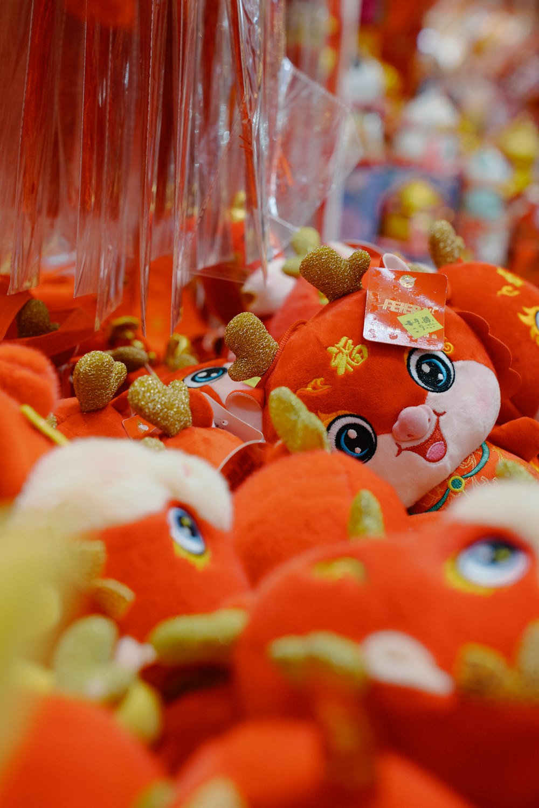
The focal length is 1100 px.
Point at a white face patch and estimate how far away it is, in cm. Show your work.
Location: (454, 430)
Opposite edges: (394, 486), (495, 375)
Span in the image = √((495 − 394)² + (486 − 375)²) = 150 px
Physical span ≈ 8.5 cm
Depth = focal length × physical span / span in the image = 1100 × 8.5 / 150 = 62.3 cm
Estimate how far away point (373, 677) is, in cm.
41.1
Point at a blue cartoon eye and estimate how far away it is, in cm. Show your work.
Location: (492, 562)
Opposite edges: (456, 562), (529, 562)
Span in the image = 529 − 456 = 73 px
Physical span ≈ 2.9 cm
Depth = focal length × physical span / span in the image = 1100 × 2.9 / 73 = 43.7 cm
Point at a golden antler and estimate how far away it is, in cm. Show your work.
Location: (334, 271)
Opposite edges: (299, 270), (365, 271)
Span in the image = √((365 − 299)² + (271 − 270)²) = 66 px
Physical span ≈ 3.8 cm
Depth = focal length × physical span / span in the image = 1100 × 3.8 / 66 = 63.3 cm
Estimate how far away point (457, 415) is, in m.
0.621
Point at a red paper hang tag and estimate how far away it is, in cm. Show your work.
Location: (406, 308)
Opposite edges: (367, 281), (443, 334)
Span in the image = √((443 − 367)² + (334 − 281)²) = 93 px
Physical span ≈ 5.3 cm
Depth = focal length × physical span / span in the image = 1100 × 5.3 / 93 = 62.7 cm
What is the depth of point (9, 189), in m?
0.725
